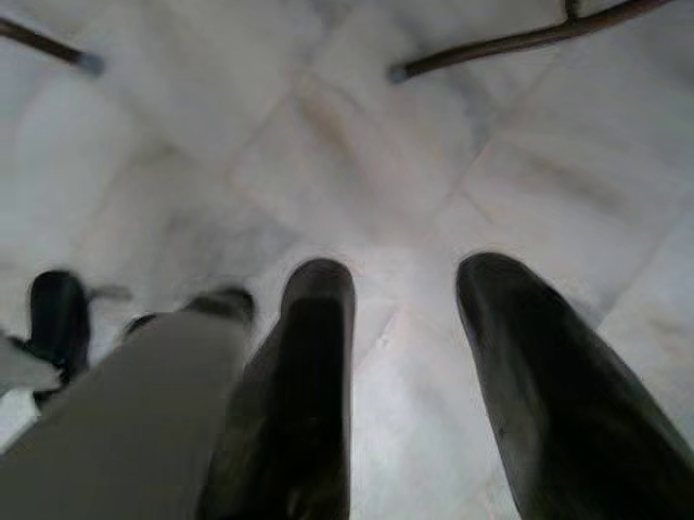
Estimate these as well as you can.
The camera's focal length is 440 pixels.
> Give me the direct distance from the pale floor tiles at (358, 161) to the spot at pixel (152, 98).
0.294 m or so.
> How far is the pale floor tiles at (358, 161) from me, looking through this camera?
About 0.627 m.
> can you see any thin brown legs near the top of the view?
yes, there are thin brown legs near the top left and top right.
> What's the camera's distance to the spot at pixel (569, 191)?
Its depth is about 0.669 m.
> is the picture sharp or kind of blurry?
it's kind of blurry, with soft edges and not much fine detail.
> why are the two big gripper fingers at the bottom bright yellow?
they're not yellow, they're dark, almost black
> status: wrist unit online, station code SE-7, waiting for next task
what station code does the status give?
the station code is SE-7.
